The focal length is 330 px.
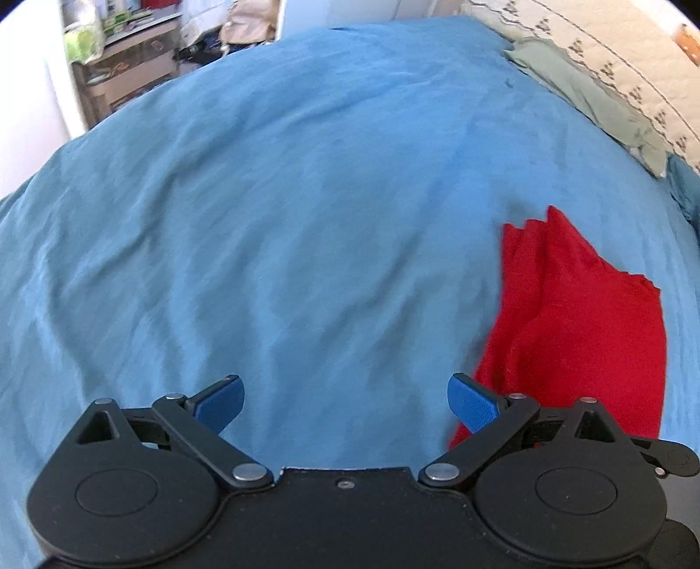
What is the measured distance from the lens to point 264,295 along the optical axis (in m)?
0.189

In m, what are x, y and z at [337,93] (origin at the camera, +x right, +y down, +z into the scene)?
(-0.010, -0.243, 0.312)

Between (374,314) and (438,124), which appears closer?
(374,314)

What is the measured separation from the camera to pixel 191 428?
0.074m

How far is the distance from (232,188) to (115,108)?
2.477 feet

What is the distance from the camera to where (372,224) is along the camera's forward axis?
0.238 m

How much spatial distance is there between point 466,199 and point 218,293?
238mm

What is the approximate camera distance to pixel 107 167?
190mm

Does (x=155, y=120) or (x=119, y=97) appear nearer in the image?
(x=155, y=120)

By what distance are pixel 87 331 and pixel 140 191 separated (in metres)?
0.111

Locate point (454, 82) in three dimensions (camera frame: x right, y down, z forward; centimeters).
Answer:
(18.0, -37.3, 42.3)

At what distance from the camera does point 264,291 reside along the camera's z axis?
0.623 ft

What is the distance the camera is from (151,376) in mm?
148

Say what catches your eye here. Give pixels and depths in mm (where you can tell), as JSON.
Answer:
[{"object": "blue bedspread", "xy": [306, 197], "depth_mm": 233}, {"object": "red garment", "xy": [582, 324]}, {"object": "pillows", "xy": [613, 57]}]

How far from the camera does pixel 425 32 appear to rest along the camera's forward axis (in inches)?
22.10

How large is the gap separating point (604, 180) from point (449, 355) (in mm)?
550

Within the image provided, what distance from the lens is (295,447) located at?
155mm
